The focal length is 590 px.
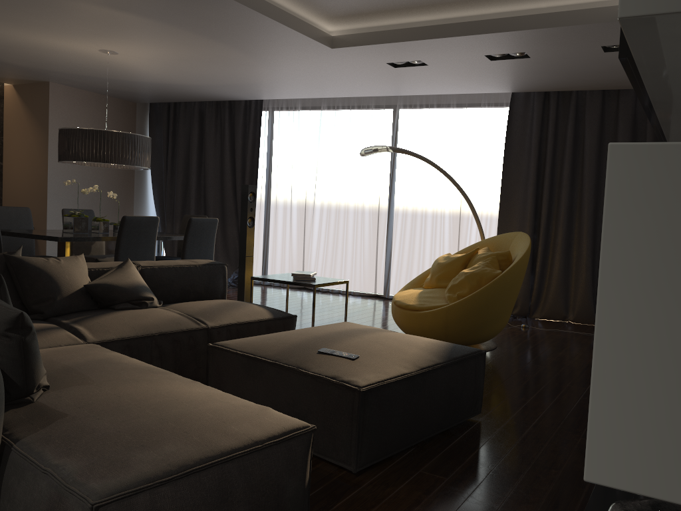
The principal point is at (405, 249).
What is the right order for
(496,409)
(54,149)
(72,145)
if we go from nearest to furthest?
1. (496,409)
2. (72,145)
3. (54,149)

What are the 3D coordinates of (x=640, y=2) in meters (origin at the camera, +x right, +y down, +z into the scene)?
(0.09, -0.09, 0.22)

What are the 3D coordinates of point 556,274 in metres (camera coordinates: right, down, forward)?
(1.68, 0.27, 6.46)

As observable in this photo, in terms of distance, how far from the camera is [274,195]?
820cm

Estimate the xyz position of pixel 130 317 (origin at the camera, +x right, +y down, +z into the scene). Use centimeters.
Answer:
(-153, 37, 326)

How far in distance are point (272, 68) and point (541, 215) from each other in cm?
327

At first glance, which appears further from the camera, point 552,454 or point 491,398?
point 491,398

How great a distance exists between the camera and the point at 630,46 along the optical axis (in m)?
0.25

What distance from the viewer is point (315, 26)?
504 cm

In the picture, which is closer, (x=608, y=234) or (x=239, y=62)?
(x=608, y=234)

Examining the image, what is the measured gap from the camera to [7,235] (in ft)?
16.8

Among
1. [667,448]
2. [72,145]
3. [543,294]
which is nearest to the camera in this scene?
[667,448]

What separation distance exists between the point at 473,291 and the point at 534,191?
228 centimetres

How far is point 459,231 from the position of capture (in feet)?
23.6

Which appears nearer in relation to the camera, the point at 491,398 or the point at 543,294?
the point at 491,398

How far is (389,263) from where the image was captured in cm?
757

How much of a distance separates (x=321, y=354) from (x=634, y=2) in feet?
8.64

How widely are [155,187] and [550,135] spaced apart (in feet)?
19.2

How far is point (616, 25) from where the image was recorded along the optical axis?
161 inches

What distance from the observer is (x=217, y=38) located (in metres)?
4.98

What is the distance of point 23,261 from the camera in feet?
10.4

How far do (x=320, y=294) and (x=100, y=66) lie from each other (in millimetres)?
3616

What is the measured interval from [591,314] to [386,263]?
2.61m
